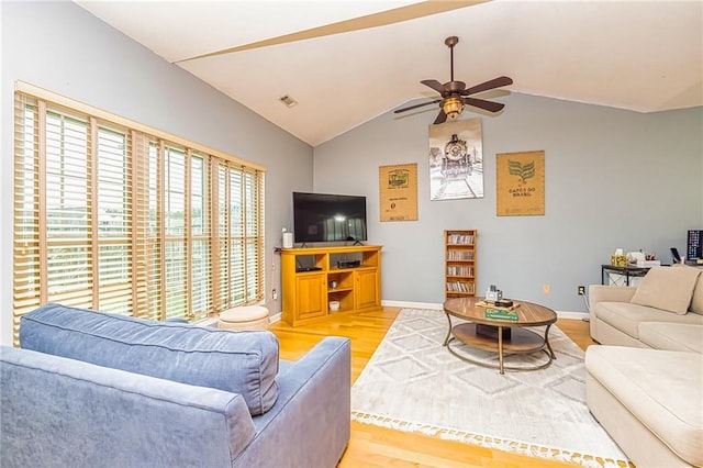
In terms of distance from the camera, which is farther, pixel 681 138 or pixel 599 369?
pixel 681 138

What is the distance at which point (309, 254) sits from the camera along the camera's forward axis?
4074 mm

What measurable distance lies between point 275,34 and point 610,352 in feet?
9.87

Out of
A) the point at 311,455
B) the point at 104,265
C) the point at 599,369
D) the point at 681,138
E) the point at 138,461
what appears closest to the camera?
the point at 138,461

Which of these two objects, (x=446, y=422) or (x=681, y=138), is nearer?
(x=446, y=422)

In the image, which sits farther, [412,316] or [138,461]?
[412,316]

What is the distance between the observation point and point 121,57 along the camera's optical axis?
217 centimetres

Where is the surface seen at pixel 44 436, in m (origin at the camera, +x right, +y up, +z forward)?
(-1.00, -0.66, 0.98)

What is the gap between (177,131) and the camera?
2.63 metres

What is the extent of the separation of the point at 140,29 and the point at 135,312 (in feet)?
6.77

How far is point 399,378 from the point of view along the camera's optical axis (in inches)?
96.2

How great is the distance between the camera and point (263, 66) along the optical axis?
2.99m

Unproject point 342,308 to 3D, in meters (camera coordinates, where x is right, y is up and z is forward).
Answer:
(-0.14, -1.10, 4.46)

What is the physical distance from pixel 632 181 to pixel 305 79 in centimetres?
430

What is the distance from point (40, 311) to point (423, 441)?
1990mm

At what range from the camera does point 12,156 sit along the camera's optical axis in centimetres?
161

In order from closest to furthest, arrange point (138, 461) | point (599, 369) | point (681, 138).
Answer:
point (138, 461), point (599, 369), point (681, 138)

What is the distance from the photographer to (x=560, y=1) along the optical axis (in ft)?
7.91

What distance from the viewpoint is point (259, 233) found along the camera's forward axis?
12.6ft

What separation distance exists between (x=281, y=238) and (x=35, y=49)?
2894 millimetres

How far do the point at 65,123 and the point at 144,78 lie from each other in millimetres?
710

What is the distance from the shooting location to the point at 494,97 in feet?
14.1

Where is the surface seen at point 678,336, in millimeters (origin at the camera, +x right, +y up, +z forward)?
(2170, -682, 2002)
